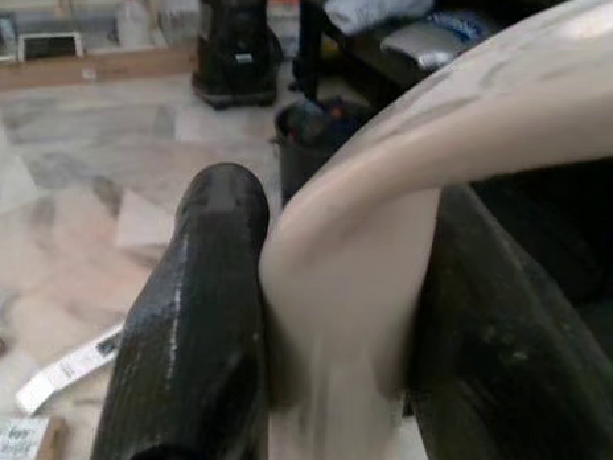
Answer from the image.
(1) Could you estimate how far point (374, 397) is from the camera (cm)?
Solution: The camera is 8.0 centimetres from point (374, 397).
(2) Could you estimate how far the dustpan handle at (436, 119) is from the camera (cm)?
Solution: The camera is 7.8 centimetres from the dustpan handle at (436, 119).
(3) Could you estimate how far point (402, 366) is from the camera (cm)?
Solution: The camera is 8.0 centimetres from point (402, 366).
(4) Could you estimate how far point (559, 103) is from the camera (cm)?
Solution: The camera is 6.6 centimetres from point (559, 103).
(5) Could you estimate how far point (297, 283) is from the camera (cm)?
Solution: The camera is 6.3 centimetres from point (297, 283).
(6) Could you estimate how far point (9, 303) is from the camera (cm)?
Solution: The camera is 107.1 centimetres from point (9, 303).
